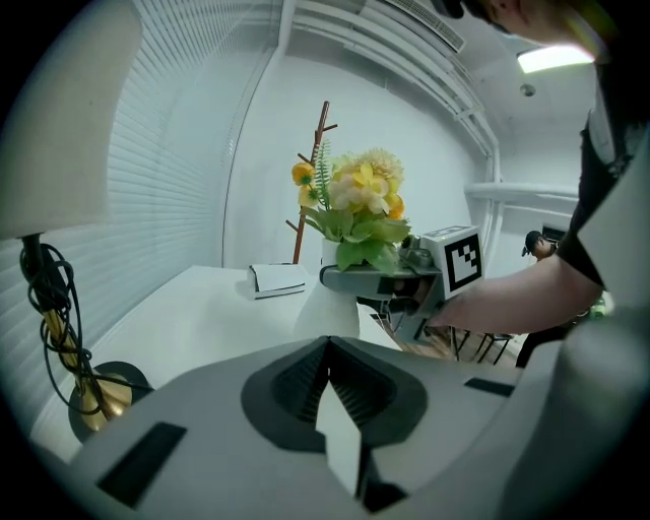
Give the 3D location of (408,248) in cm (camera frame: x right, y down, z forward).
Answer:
(11.4, -1.5, 19.5)

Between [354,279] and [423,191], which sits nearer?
[354,279]

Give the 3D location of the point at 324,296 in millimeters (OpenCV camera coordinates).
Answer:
(-2, 47, 193)

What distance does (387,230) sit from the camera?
0.14 meters

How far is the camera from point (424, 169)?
1318mm

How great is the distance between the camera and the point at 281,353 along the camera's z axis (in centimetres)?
7.8

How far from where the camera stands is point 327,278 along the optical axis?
16.3cm

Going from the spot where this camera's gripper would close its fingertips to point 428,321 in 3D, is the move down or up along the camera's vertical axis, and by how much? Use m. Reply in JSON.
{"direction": "down", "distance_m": 0.032}

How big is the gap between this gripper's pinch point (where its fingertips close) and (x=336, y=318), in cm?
8.4

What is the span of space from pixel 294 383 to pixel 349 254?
0.391 feet

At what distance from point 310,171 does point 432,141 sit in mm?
2022

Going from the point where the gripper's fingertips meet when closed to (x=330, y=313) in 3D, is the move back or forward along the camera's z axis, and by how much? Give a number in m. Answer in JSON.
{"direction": "forward", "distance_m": 0.081}

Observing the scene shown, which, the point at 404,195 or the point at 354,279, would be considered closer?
the point at 354,279

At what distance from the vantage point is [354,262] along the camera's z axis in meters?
0.15

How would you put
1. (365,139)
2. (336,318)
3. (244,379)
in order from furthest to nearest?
(365,139) → (336,318) → (244,379)

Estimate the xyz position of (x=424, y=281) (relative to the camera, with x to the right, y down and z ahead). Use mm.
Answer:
(113, 26, 158)

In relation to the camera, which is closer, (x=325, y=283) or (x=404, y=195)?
(x=325, y=283)

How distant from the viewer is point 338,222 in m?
0.17

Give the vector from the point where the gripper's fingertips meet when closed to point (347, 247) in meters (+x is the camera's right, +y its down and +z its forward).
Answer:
(0.015, -0.066, 0.045)

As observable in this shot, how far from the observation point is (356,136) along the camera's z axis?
108.5cm

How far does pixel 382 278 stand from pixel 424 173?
1.79 meters

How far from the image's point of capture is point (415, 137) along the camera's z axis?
1.21 m

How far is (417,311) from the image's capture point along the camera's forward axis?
159 mm

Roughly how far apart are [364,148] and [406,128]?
62.8 cm

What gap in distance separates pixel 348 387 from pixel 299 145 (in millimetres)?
1339

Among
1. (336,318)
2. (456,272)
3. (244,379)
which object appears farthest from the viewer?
(336,318)

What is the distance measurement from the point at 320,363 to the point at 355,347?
0.089ft
